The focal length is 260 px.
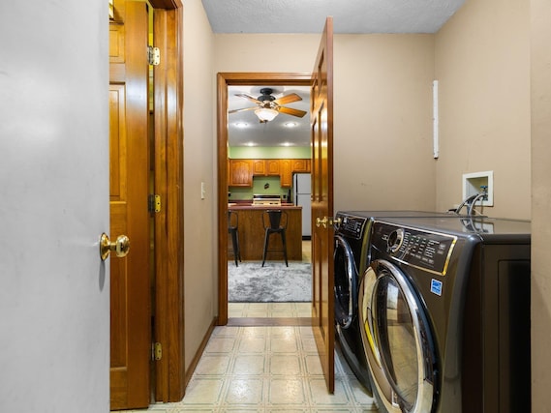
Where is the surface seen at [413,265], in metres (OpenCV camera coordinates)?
(0.45, 0.19, 0.85)

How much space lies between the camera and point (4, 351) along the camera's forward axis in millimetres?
365

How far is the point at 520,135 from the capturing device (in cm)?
139

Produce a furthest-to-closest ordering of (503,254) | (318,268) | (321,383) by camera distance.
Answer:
(318,268)
(321,383)
(503,254)

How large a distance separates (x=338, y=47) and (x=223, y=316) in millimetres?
2418

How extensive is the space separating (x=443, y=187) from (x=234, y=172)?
17.9 ft

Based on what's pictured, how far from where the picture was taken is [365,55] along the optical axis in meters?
2.15

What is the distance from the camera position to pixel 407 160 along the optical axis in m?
2.17

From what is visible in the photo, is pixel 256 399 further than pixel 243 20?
No

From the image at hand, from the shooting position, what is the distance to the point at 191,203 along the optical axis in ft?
5.14

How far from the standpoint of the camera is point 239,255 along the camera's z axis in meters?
4.27

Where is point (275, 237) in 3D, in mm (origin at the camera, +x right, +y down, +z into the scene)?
(0, 516, 4348)

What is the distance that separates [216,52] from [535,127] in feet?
7.19

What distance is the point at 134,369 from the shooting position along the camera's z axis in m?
1.29

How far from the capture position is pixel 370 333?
1139 millimetres

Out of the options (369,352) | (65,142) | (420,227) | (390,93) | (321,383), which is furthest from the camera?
(390,93)

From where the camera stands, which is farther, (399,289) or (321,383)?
(321,383)

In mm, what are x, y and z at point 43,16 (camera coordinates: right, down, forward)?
(-390, -319, 444)

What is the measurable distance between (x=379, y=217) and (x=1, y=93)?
135cm

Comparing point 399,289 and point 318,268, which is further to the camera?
point 318,268

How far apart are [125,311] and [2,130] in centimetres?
117

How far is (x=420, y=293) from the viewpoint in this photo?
804 mm

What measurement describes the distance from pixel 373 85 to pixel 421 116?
1.56ft
